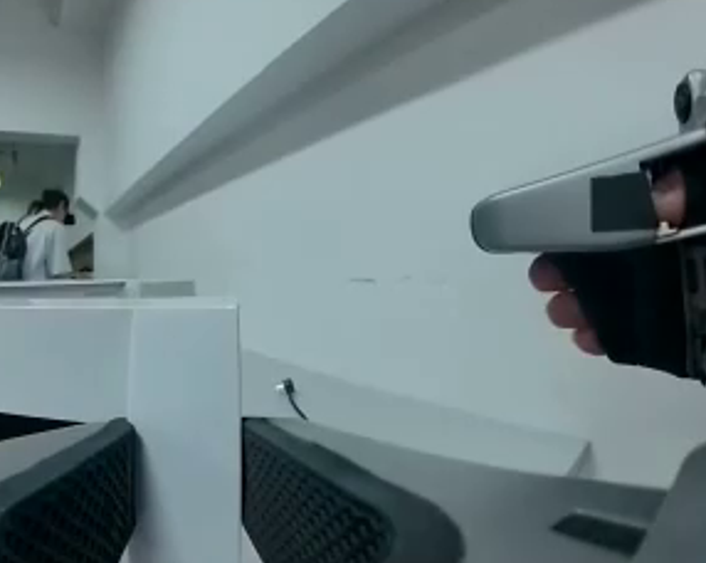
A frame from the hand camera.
* **distant one of the surface at (x=327, y=1), the surface at (x=378, y=109):** the surface at (x=378, y=109)
* **camera range to the surface at (x=403, y=312):** 31 inches
* **the surface at (x=435, y=290) camera range:** 29 inches
* **the surface at (x=480, y=18) vs the surface at (x=151, y=151) farther:** the surface at (x=151, y=151)
* **depth reading for the surface at (x=366, y=322):** 34 inches
* **the surface at (x=480, y=18) to the surface at (x=327, y=1) dist:** 11 inches
